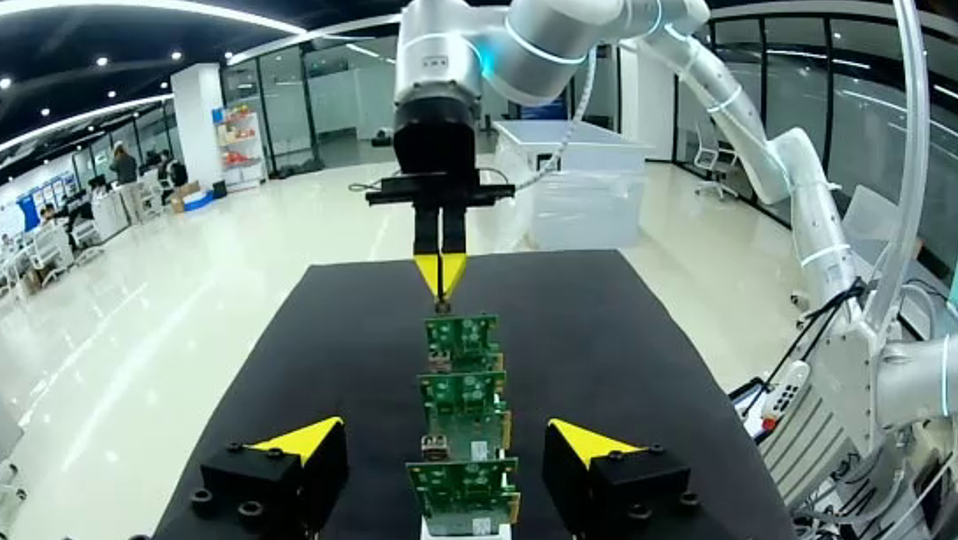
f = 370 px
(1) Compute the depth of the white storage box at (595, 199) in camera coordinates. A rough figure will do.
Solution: roughly 239 centimeters
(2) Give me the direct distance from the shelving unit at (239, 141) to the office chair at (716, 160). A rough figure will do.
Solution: roughly 699 centimeters
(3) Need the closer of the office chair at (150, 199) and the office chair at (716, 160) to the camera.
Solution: the office chair at (716, 160)
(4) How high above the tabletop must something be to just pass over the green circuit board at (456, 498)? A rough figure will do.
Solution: roughly 14 centimeters
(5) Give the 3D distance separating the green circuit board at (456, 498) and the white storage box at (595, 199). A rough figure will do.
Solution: roughly 249 centimeters
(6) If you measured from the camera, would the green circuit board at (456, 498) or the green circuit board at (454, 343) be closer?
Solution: the green circuit board at (456, 498)
